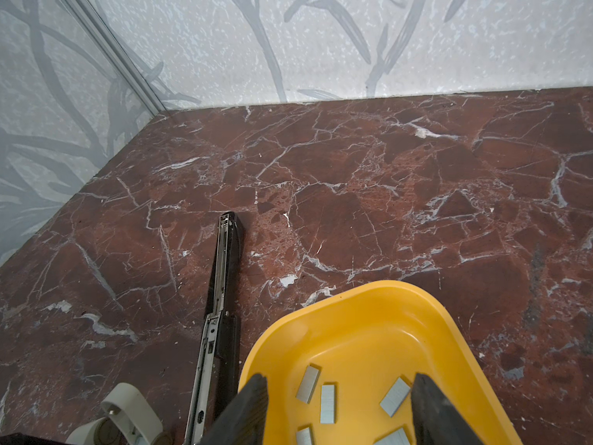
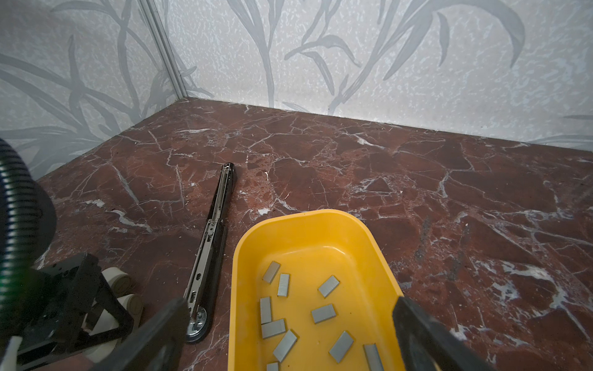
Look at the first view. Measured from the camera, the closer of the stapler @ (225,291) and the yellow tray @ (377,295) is the yellow tray.
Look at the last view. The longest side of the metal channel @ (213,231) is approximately 275 millimetres.
